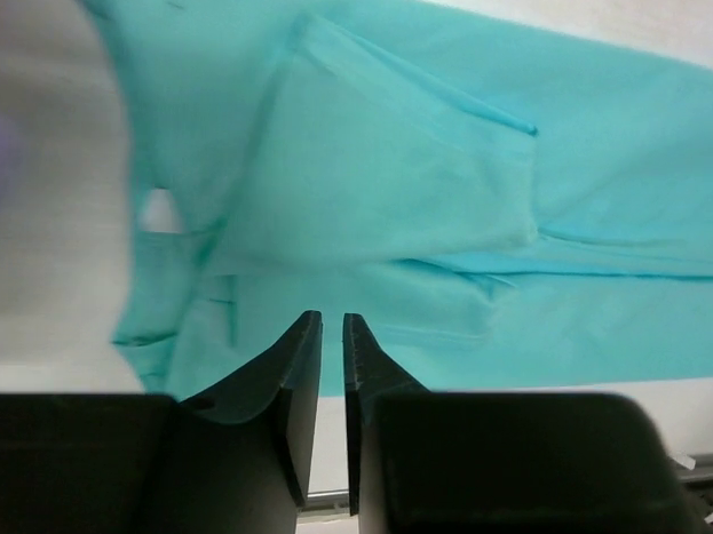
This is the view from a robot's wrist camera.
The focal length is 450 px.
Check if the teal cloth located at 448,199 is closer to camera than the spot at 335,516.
yes
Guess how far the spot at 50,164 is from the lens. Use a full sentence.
The distance between the lens and the spot at 50,164 is 18.7 centimetres.
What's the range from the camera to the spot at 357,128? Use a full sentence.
From the lens, the spot at 357,128 is about 21.1 centimetres away.
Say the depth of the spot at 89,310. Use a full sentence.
Relative to the camera, the spot at 89,310 sits at a depth of 22.7 centimetres.
